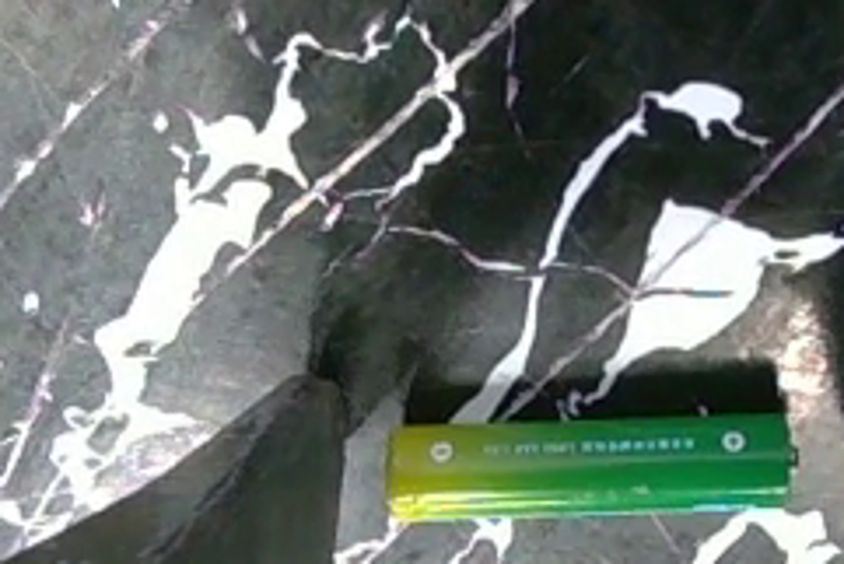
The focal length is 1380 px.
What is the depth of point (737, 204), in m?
0.139
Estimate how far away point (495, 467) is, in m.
0.147
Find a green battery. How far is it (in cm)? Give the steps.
Location: (667, 464)
Opposite edges: (389, 474), (791, 460)
Apparent size = √((791 - 389)² + (474 - 460)²) = 402 px
Real size ≈ 4.3 cm
Distance = focal length · real size / apparent size = 1380 · 4.3 / 402 = 14.8 cm
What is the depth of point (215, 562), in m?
0.097
